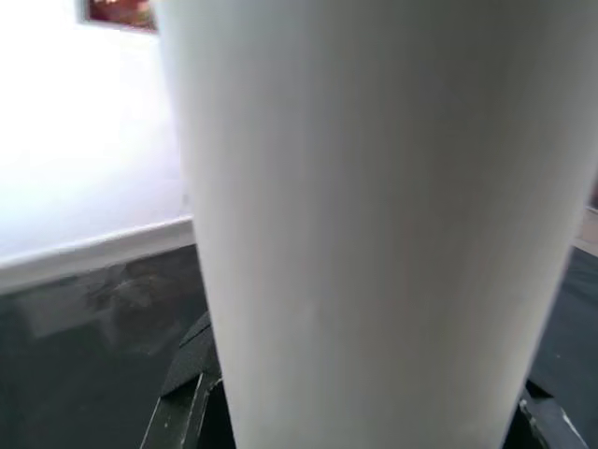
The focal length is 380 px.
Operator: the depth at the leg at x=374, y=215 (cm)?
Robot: Around 4.5cm.
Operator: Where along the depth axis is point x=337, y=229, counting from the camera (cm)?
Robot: Around 4.6cm.
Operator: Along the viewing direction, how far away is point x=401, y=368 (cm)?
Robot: Around 5.3cm.
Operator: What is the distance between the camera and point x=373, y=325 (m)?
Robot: Around 0.050m.
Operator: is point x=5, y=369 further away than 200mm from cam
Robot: Yep.
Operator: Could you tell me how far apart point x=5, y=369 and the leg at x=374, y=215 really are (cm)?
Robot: Around 34.3cm.
